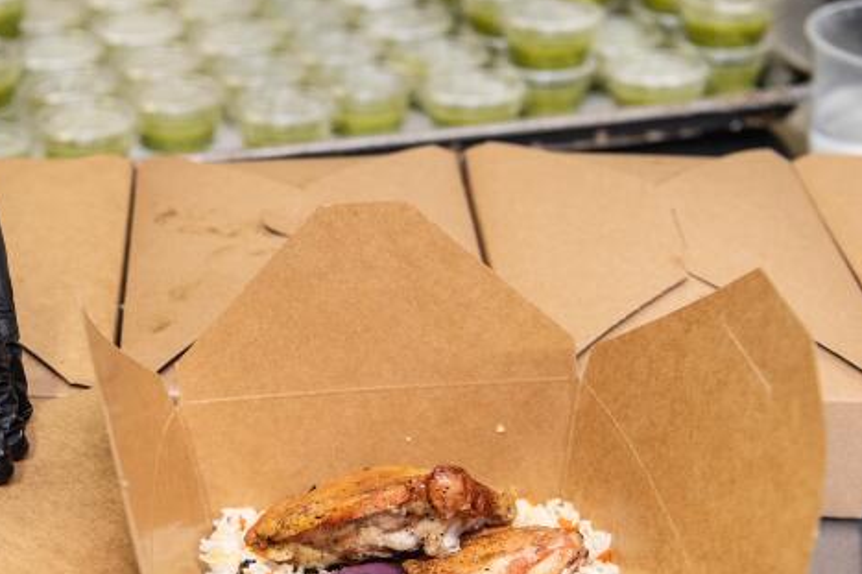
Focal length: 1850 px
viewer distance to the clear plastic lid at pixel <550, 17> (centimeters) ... 100.9
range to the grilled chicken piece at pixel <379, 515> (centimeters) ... 63.9
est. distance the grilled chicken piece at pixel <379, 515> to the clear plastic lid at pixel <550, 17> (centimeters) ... 46.4
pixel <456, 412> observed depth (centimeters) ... 67.7
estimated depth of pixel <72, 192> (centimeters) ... 77.5
